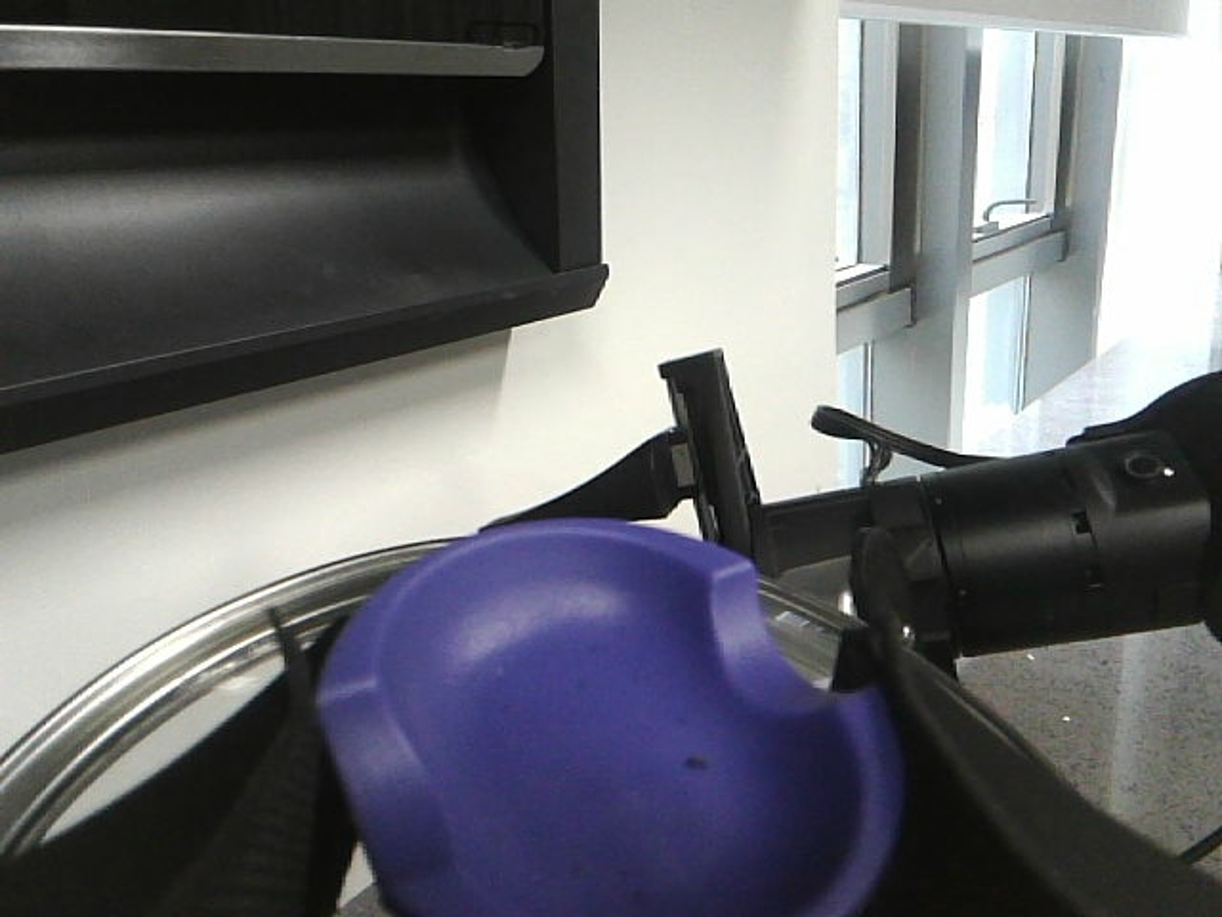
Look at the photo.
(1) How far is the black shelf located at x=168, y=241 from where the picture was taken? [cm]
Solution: 36.9 cm
